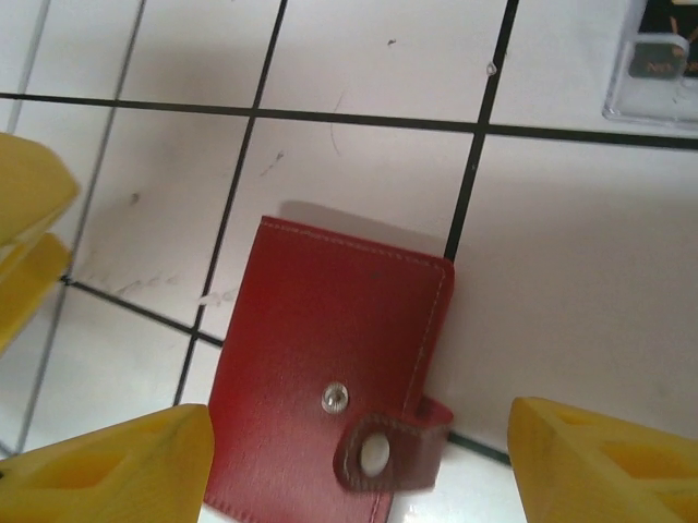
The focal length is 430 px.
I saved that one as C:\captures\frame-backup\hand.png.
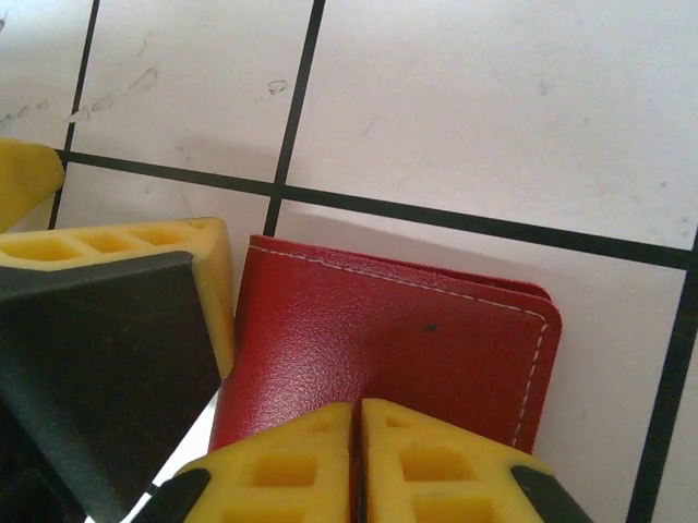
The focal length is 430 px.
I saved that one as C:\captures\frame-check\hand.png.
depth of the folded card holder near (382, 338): 9.5 cm
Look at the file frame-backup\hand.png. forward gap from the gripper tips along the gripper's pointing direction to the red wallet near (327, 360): 4.5 cm
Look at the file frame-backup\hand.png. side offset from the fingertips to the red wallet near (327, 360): left: 0.9 cm
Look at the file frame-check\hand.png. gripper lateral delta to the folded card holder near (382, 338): right: 0.5 cm
